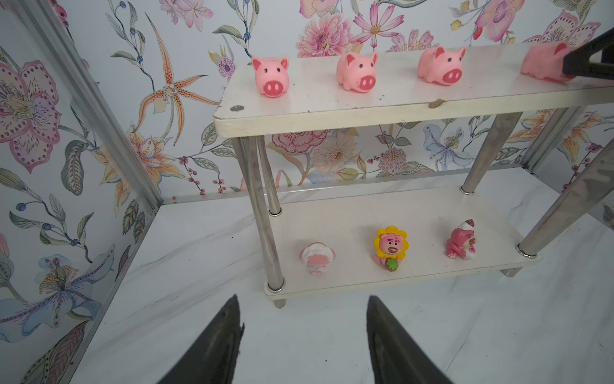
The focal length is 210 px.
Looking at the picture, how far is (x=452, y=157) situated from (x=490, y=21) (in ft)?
1.135

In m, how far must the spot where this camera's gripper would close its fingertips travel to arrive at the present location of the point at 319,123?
0.131

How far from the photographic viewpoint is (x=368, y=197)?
51.0 centimetres

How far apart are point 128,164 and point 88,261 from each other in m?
0.219

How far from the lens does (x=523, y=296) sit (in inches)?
15.77

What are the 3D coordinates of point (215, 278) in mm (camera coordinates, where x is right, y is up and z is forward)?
(-184, -178, 445)

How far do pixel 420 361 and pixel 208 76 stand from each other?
1.825 feet

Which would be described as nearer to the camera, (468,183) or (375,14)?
(375,14)

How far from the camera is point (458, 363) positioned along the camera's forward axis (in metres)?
0.333

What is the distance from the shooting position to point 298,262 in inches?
15.46

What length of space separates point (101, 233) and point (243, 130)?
0.518 m

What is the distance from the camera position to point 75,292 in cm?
41.0

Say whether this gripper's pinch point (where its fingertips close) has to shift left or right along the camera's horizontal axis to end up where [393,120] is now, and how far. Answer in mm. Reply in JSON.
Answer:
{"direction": "right", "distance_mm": 77}

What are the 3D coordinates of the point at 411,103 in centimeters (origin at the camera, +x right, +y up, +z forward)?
(8.9, 6.5, 17.9)

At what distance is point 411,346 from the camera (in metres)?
0.067

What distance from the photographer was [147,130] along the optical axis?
530 mm

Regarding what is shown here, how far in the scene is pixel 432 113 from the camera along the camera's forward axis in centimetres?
18.5

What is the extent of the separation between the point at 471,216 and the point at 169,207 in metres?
0.747

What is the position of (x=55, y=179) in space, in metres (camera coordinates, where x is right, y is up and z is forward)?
(-0.455, 0.013, 0.393)

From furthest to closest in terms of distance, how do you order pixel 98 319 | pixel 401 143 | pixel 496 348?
pixel 401 143 > pixel 98 319 > pixel 496 348

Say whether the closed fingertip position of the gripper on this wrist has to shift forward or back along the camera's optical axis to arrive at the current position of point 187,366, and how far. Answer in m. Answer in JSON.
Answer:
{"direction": "back", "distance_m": 0.034}

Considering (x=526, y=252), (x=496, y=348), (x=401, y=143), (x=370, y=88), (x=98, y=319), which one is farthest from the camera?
(x=401, y=143)

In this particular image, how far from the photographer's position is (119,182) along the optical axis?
1.761 ft

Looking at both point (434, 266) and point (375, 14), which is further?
point (375, 14)

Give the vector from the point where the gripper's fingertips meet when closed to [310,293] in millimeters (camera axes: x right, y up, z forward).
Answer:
(11, -116, 264)

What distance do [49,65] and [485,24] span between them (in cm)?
88.5

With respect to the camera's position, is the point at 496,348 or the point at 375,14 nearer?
the point at 496,348
